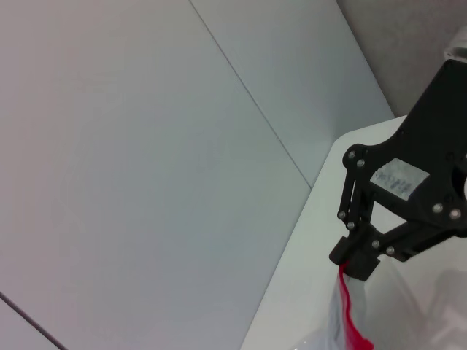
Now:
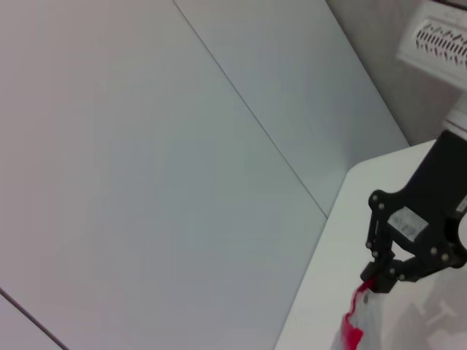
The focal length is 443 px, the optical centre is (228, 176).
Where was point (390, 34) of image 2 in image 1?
out of view
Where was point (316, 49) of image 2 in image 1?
[304, 12]
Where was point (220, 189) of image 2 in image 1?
[200, 153]
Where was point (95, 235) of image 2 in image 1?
[60, 196]
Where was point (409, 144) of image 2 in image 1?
[395, 115]
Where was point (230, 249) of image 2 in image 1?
[210, 217]
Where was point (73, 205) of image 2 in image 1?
[35, 162]
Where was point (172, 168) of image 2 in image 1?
[148, 127]
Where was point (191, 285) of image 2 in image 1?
[167, 253]
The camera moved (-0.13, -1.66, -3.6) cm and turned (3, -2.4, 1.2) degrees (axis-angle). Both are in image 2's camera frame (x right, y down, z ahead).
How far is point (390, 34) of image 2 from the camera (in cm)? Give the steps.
Same point in image 1: out of view, so can't triangulate
Estimated depth ≈ 95.9 cm
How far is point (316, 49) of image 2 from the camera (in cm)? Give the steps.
Same point in image 1: (304, 12)
Lens distortion: small
Without the rotation = (304, 12) rotated by (-3, 2.4, -1.2) degrees = (319, 35)
Disparity in y = 35 - 49 = -14 px
Pixels from centre = 35 - 176 = -141 px
Depth = (focal length * move down - pixels from centre * move ahead) / disparity = (443 * (-1.66) - (-141) * (-3.6)) / (-14) = (-735.38 - 507.6) / (-14) = -1242.98 / (-14) = 88.8 cm
